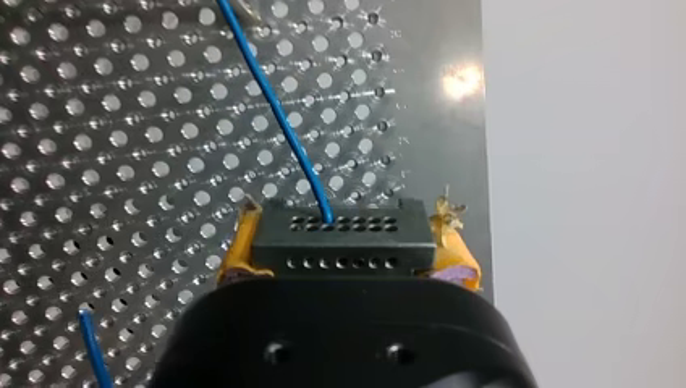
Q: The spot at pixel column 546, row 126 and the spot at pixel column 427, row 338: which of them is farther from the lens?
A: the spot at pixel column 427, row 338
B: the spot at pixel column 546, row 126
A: B
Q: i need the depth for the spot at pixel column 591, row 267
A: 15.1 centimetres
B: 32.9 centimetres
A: B
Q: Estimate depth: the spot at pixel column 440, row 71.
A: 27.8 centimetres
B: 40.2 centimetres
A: A
